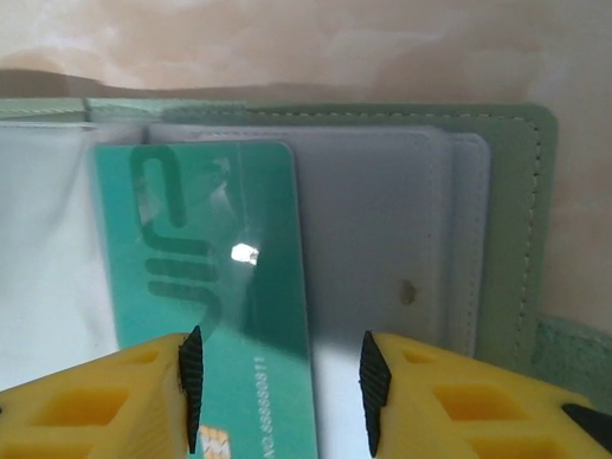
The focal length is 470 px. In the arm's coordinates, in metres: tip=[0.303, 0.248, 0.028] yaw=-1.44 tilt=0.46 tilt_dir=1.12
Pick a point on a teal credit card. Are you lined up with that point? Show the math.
Teal credit card: pixel (200, 217)
Spot straight below the gripper: (302, 325)
Error right in the image ≈ -0.024 m
Error up in the image ≈ 0.023 m
Image right, in the arm's axes = (cos(yaw), sin(yaw)) = (cos(-1.44), sin(-1.44)) = (0.130, -0.991)
Image up, in the arm's axes = (-sin(yaw), cos(yaw)) = (0.991, 0.130)
Move = error right × image right + error up × image up = -0.024 × (0.130, -0.991) + 0.023 × (0.991, 0.130) = (0.020, 0.027) m
Target = tip + move = (0.303, 0.248) + (0.020, 0.027) = (0.323, 0.275) m
Length of the move = √(0.020² + 0.027²) = 0.034 m
Lined up (within 0.02 m)? 0.034 ≥ 0.02, so no
